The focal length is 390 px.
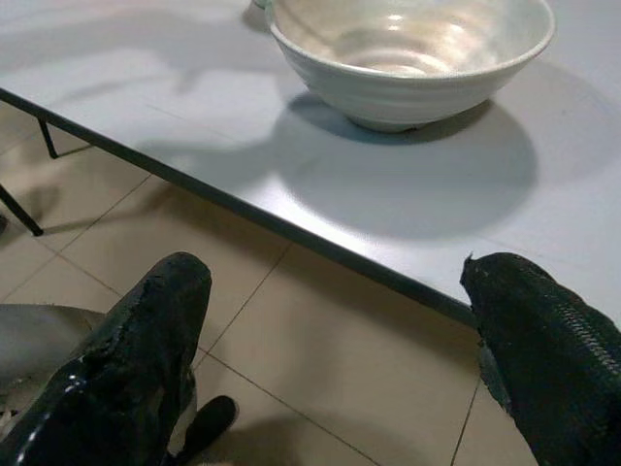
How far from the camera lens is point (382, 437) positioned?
2.518 feet

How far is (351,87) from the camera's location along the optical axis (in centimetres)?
19.0

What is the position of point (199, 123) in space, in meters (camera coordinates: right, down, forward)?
(-0.074, -0.071, 0.263)

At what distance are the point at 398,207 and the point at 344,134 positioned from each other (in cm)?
6.4

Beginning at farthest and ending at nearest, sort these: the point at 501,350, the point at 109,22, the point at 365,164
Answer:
the point at 109,22 > the point at 365,164 > the point at 501,350

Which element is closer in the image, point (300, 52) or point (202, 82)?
point (300, 52)

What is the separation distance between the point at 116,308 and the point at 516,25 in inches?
10.00

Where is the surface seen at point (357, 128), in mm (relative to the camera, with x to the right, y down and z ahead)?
(30, -63, 248)

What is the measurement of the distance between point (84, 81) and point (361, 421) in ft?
2.430

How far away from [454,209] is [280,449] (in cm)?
72.4

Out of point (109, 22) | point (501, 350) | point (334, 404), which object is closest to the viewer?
point (501, 350)

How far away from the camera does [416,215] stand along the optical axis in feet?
0.677

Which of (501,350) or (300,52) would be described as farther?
(300,52)

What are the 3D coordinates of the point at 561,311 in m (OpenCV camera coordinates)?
(0.044, 0.014, 0.069)

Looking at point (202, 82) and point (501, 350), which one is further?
point (202, 82)

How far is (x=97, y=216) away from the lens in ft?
3.443

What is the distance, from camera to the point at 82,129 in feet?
0.893

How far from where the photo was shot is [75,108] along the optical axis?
28.5 cm

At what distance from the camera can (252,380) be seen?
2.685ft

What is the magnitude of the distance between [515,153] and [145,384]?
0.740 feet

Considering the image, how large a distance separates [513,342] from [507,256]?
20mm

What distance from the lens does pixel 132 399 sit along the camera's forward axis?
6.2 cm

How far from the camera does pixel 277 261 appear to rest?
3.048ft
